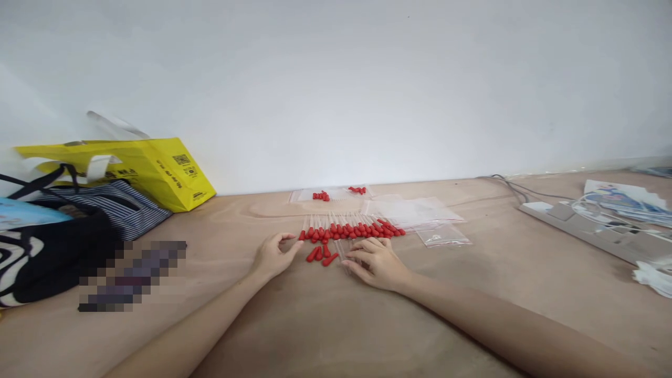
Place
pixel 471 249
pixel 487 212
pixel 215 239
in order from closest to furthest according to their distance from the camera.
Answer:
pixel 471 249, pixel 215 239, pixel 487 212

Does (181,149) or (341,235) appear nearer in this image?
(341,235)

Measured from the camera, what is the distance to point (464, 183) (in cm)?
67.9

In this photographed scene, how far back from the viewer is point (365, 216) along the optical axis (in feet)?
1.527

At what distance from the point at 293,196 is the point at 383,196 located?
32.7 cm

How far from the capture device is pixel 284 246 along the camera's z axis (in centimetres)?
38.5

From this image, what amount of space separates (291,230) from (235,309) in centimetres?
20.9

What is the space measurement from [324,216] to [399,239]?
0.213 metres

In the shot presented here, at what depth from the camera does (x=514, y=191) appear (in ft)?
1.991

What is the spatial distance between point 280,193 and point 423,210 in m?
0.507

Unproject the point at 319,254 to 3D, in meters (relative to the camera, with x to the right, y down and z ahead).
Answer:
(-0.051, 0.181, 0.344)

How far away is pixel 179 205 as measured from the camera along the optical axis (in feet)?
1.721

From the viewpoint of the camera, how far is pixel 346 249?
1.175ft

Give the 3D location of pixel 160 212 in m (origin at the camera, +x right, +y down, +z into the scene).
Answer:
(-0.555, 0.096, 0.501)

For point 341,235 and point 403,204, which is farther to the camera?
point 403,204

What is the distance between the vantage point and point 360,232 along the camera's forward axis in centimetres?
39.0

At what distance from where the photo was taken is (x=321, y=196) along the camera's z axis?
590mm

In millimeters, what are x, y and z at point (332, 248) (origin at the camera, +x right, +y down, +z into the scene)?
(-26, 175, 365)

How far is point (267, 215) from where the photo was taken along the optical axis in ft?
1.677

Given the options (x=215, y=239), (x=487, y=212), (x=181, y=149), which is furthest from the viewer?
(x=181, y=149)

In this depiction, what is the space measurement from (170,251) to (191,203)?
0.249 metres

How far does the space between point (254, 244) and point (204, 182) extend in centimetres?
42.3

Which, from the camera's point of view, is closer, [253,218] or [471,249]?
[471,249]
